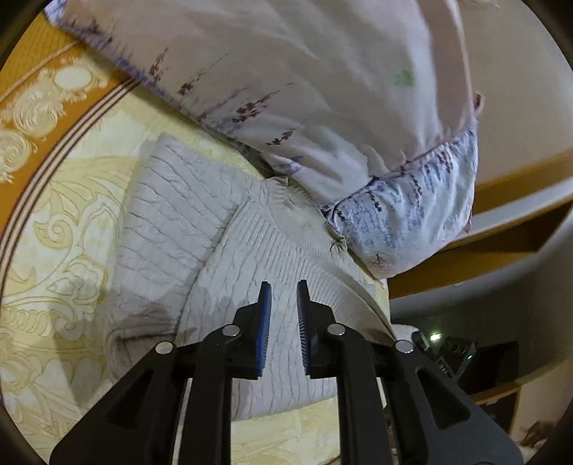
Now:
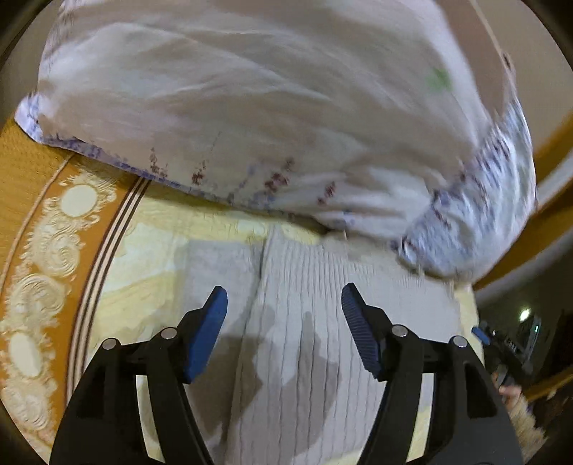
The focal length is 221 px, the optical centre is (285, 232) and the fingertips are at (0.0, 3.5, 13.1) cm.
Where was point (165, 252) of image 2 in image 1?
[135, 139]
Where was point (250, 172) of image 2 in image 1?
[232, 95]
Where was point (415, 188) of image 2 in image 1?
[358, 160]
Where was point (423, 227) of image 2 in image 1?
[355, 201]
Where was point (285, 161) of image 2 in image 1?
[263, 94]
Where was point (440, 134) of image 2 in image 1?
[392, 121]
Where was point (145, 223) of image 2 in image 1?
[125, 112]
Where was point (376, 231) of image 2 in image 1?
[314, 185]
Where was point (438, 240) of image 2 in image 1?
[366, 217]
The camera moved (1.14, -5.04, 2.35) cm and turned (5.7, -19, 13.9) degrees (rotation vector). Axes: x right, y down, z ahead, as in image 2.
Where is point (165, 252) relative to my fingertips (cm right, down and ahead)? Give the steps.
Same point in image 1: (135, 139)
Lens distortion: too large to triangulate
Depth by eye ~ 15.7 cm
Right of the camera ~ -9.5 cm
Down from the camera ~ 1.6 cm
From the fingertips = (right, down, depth) - fingertips = (-9.5, 1.6, 15.7) - (0.0, 3.5, 13.1) = (-9.5, -1.9, 2.6) cm
Between the fingers? no
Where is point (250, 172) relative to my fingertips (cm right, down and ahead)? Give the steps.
Same point in image 1: (232, 95)
Lens distortion: too large to triangulate
Depth by eye ~ 16.2 cm
Right of the camera = (x - centre x) * depth / focal length = (250 - 285) * 16.2 / 221 = -2.6 cm
Down from the camera = (y - centre y) * depth / focal length = (172 - 232) * 16.2 / 221 = -4.4 cm
From the fingertips = (right, down, depth) - fingertips = (-2.6, -4.4, 16.2) - (0.0, 3.5, 13.1) = (-2.6, -7.9, 3.1) cm
Between the fingers? no
